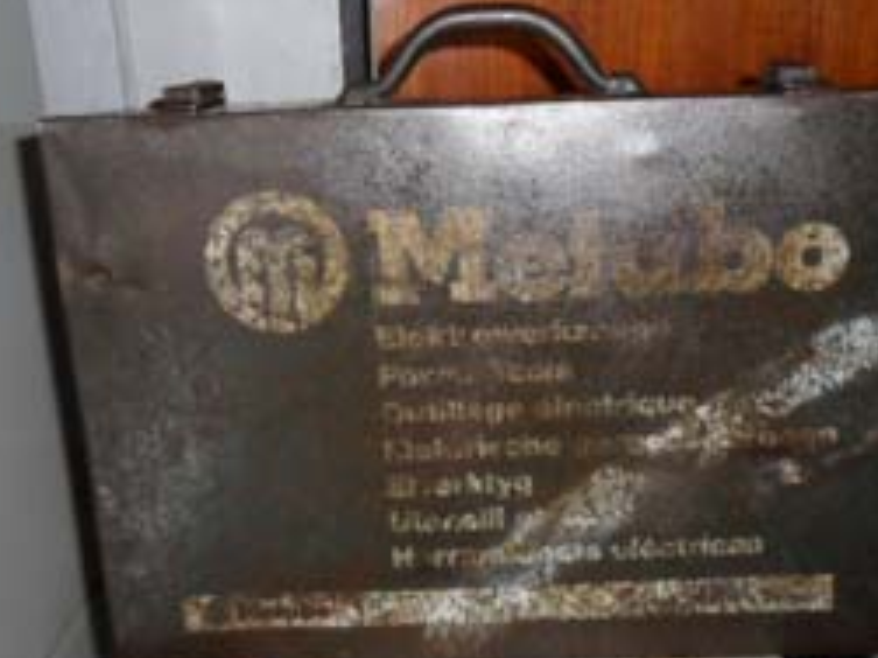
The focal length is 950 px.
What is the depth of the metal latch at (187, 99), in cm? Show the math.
Edge pixels: (149, 102), (226, 98)
True size ≈ 3.8 cm
Size in pixels = √((226 − 149)² + (102 − 98)²) = 77 px
Distance = focal length × true size / size in pixels = 950 × 3.8 / 77 = 46.9 cm
